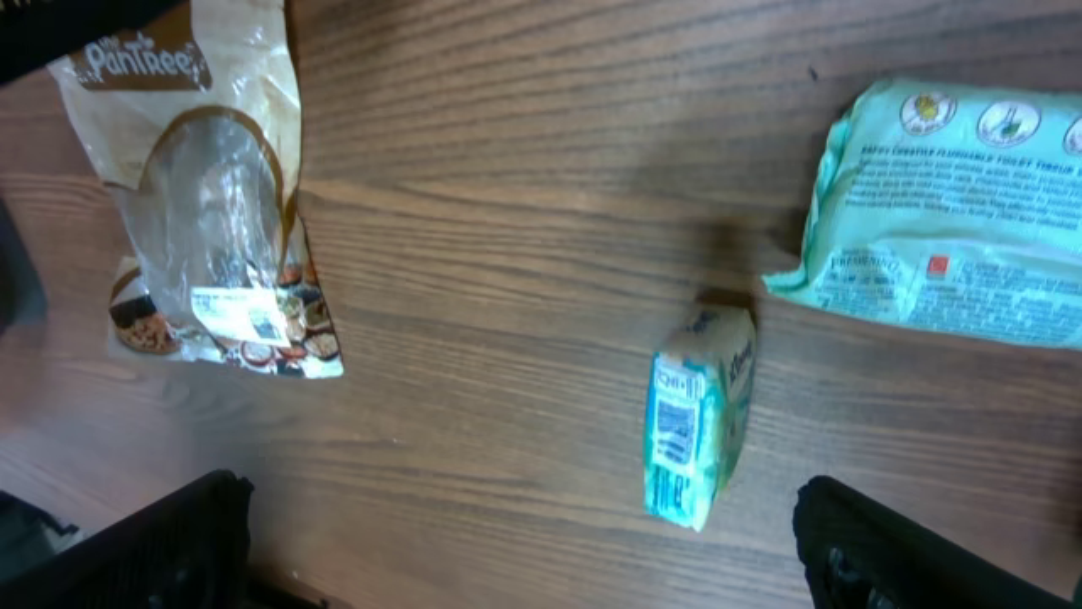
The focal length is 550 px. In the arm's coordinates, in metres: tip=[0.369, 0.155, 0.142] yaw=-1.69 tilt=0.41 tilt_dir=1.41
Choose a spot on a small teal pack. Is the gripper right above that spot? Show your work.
Small teal pack: at (704, 361)
Going straight down, the gripper lands at: (685, 252)
Gap right in the picture: about 0.017 m
Gap up in the picture: about -0.020 m
Picture right, in the arm's axes = (cos(yaw), sin(yaw)) = (cos(-1.69), sin(-1.69)) = (-0.119, -0.993)
Picture up, in the arm's axes = (-sin(yaw), cos(yaw)) = (0.993, -0.119)
Move = gap right * picture right + gap up * picture up = 0.017 * (-0.119, -0.993) + (-0.020) * (0.993, -0.119) = (-0.022, -0.015) m
Target = tip + move = (0.369, 0.155) + (-0.022, -0.015) = (0.347, 0.140) m
Distance to move = sqrt((-0.022)^2 + (-0.015)^2) = 0.027 m
Lined up (within 0.02 m)? 0.027 >= 0.02, so no
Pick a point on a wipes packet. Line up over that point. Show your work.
Wipes packet: at (940, 252)
Going straight down, the gripper lands at: (685, 252)
Gap right in the picture: about 0.077 m
Gap up in the picture: about 0.019 m
Picture right, in the arm's axes = (cos(yaw), sin(yaw)) = (cos(-1.69), sin(-1.69)) = (-0.119, -0.993)
Picture up, in the arm's axes = (-sin(yaw), cos(yaw)) = (0.993, -0.119)
Move = gap right * picture right + gap up * picture up = 0.077 * (-0.119, -0.993) + 0.019 * (0.993, -0.119) = (0.010, -0.079) m
Target = tip + move = (0.369, 0.155) + (0.010, -0.079) = (0.379, 0.076) m
Distance to move = sqrt(0.010^2 + (-0.079)^2) = 0.080 m
Already lined up (within 0.02 m)? 0.080 >= 0.02, so no
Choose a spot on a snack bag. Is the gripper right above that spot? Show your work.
Snack bag: at (178, 90)
Going straight down, the gripper lands at: (685, 252)
Gap right in the picture: about -0.253 m
Gap up in the picture: about 0.056 m
Picture right, in the arm's axes = (cos(yaw), sin(yaw)) = (cos(-1.69), sin(-1.69)) = (-0.119, -0.993)
Picture up, in the arm's axes = (-sin(yaw), cos(yaw)) = (0.993, -0.119)
Move = gap right * picture right + gap up * picture up = -0.253 * (-0.119, -0.993) + 0.056 * (0.993, -0.119) = (0.086, 0.245) m
Target = tip + move = (0.369, 0.155) + (0.086, 0.245) = (0.455, 0.400) m
Distance to move = sqrt(0.086^2 + 0.245^2) = 0.260 m
Lined up (within 0.02 m)? 0.260 >= 0.02, so no
